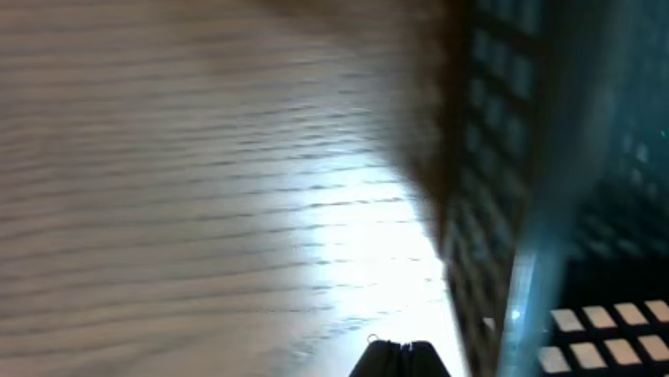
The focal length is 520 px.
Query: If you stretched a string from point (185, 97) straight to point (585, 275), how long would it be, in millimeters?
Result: 149 mm
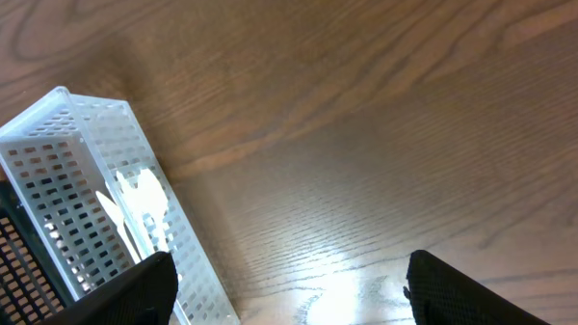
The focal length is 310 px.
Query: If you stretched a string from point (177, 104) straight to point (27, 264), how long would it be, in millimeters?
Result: 319 mm
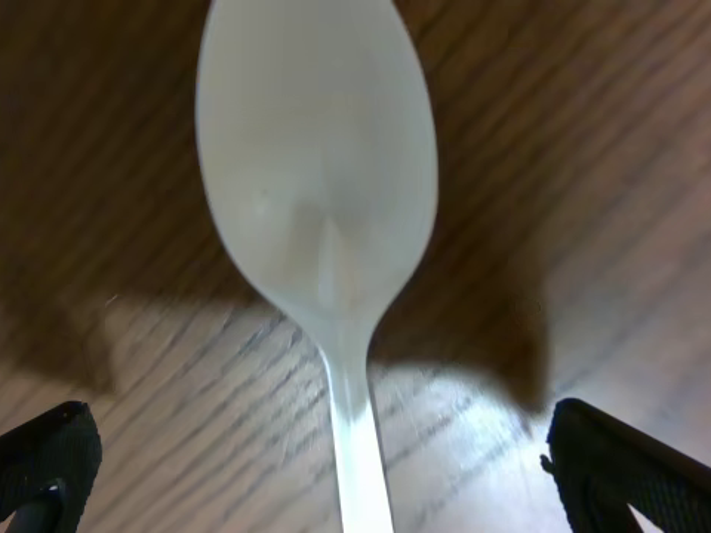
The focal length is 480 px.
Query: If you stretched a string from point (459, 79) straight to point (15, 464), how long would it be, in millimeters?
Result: 92 mm
